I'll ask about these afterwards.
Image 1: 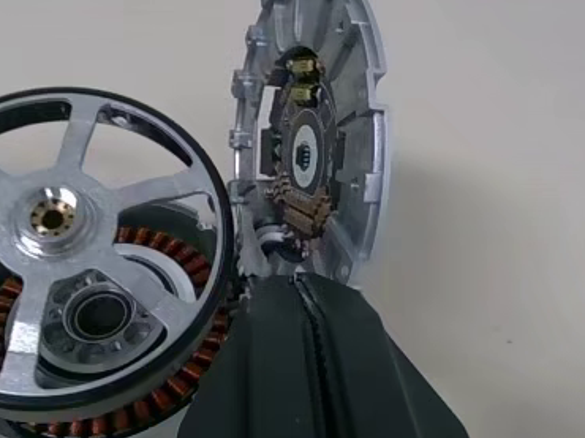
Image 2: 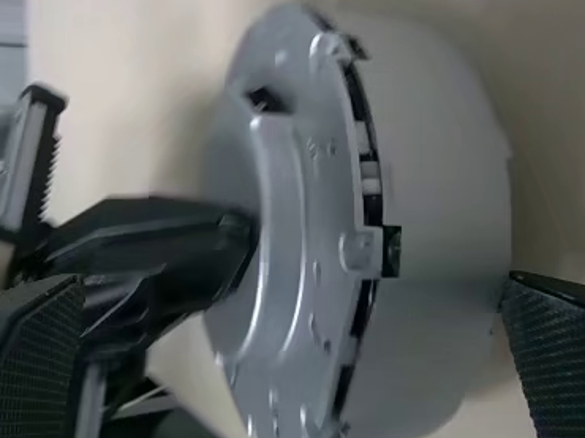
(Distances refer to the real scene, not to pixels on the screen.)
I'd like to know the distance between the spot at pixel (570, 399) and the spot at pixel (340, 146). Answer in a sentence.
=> I get 4.6 cm.
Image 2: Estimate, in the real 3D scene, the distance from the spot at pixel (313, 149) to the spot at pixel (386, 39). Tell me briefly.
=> About 2.1 cm apart.
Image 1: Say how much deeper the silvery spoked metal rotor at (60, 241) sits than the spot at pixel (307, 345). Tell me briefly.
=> Around 7.9 cm deeper.
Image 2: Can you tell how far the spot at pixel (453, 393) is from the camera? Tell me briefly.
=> Depth: 10.5 cm.
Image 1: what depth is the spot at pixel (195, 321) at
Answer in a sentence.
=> I'd estimate 16.1 cm.
